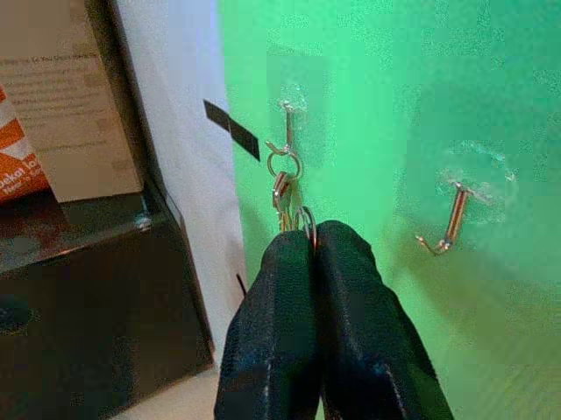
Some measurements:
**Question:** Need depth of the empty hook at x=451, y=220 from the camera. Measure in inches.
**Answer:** 4.4 in

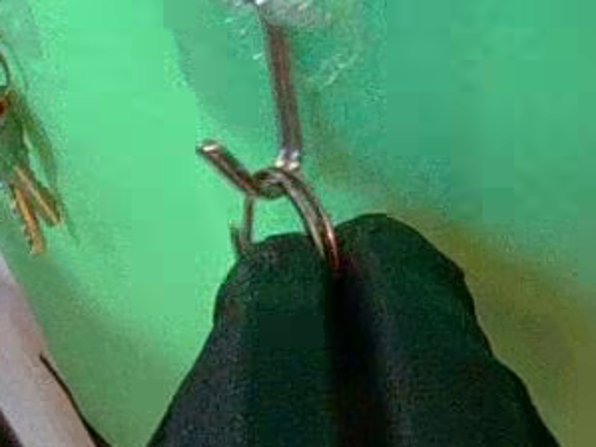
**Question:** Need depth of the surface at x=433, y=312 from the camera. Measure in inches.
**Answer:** 3.2 in

